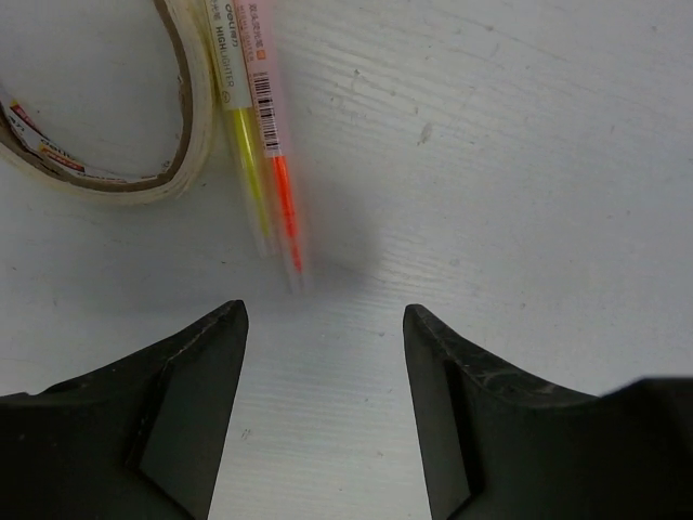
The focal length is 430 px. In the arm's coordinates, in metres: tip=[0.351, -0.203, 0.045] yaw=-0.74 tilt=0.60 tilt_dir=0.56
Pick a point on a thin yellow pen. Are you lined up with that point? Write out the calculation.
Thin yellow pen: at (230, 64)
Spot straight below the gripper: (314, 286)
Error right in the picture ~ -0.027 m
Error up in the picture ~ 0.081 m
Picture right, in the arm's axes = (cos(yaw), sin(yaw)) = (cos(-0.74), sin(-0.74)) = (0.738, -0.674)
Picture up, in the arm's axes = (-sin(yaw), cos(yaw)) = (0.674, 0.738)
Move = error right * picture right + error up * picture up = -0.027 * (0.738, -0.674) + 0.081 * (0.674, 0.738) = (0.035, 0.078) m
New position = tip + move = (0.351, -0.203) + (0.035, 0.078) = (0.386, -0.125) m
Distance to move = sqrt(0.035**2 + 0.078**2) = 0.085 m
Lined up (within 0.02 m)? 0.085 >= 0.02, so no
